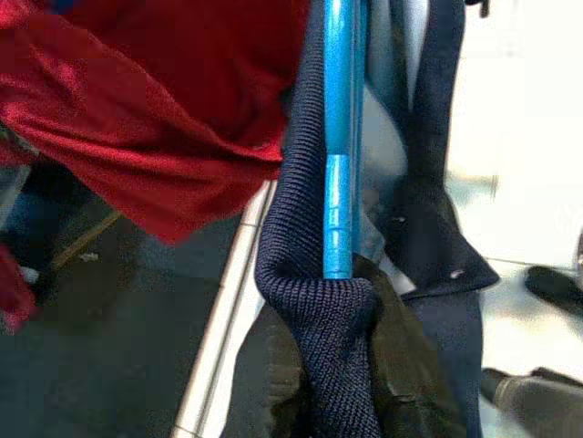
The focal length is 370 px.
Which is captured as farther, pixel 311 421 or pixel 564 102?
pixel 564 102

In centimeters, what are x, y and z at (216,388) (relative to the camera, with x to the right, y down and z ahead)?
(-18.7, 41.1, 89.5)

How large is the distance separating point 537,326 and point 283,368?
0.815 meters

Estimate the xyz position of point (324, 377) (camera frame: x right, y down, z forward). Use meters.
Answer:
(0.005, 0.028, 0.064)

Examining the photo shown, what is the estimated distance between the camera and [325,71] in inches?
3.68

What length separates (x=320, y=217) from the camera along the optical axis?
7.8cm

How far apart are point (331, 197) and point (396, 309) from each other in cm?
2.6

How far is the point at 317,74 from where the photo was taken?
0.087 m

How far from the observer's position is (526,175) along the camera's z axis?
82.8 centimetres

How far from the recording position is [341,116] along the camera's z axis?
3.35 inches

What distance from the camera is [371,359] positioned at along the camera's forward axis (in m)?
0.067

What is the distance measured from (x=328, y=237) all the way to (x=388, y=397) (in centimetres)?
3.1

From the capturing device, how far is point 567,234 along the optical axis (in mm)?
752

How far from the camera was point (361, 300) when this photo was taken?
0.221 ft

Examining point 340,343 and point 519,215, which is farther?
point 519,215

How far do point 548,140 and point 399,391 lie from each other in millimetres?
987

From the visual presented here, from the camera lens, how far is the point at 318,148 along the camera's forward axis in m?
0.082

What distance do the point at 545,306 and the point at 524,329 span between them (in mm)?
63

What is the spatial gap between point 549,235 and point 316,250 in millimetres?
866

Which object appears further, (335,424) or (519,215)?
(519,215)

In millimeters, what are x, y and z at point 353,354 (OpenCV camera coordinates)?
(11, 24, 66)
